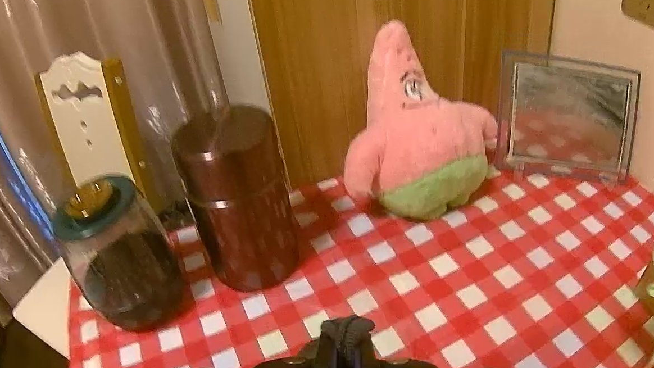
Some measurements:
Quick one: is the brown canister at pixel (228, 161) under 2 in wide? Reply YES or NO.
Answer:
NO.
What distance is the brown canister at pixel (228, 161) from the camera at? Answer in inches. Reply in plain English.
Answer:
The brown canister at pixel (228, 161) is at a depth of 14.9 in.
